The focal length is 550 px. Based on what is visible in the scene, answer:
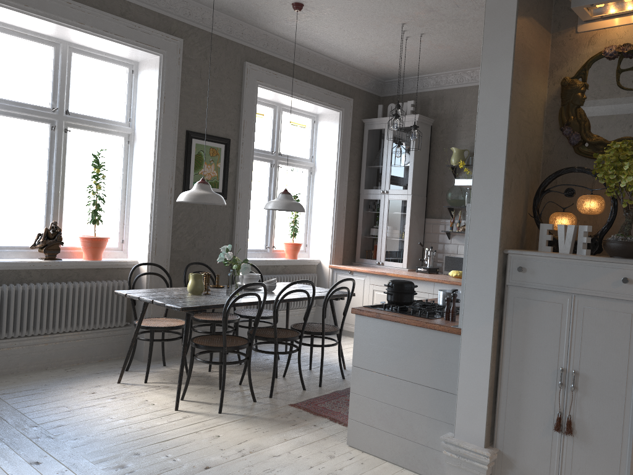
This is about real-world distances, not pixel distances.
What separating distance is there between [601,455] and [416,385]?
984 mm

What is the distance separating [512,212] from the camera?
280cm

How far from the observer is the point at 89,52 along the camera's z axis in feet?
15.9

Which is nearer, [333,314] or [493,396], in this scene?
[493,396]

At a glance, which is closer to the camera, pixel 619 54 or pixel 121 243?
pixel 619 54

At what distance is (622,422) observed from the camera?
2.39 meters

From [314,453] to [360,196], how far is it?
4.33m

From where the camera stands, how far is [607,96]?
284cm

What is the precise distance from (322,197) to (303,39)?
199 centimetres

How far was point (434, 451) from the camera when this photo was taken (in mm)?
2987

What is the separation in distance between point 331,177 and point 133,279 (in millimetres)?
2803

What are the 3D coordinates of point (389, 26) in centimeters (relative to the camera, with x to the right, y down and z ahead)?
(47, -204, 530)

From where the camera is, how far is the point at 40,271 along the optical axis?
449 cm

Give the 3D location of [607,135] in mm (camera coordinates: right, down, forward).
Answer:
(1385, -530, 2839)

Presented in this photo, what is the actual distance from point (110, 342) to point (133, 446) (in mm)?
2031

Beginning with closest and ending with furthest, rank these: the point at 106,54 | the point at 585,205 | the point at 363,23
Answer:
the point at 585,205 < the point at 106,54 < the point at 363,23

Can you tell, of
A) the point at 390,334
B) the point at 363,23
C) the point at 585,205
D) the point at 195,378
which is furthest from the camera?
the point at 363,23

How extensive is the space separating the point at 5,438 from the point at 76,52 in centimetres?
322

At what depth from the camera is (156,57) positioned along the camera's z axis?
16.3 ft

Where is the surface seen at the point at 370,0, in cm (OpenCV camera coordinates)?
(26, -204, 470)

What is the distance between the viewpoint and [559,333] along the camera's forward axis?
8.44 ft

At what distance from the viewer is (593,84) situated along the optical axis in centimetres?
289

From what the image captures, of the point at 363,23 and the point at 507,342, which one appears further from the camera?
the point at 363,23
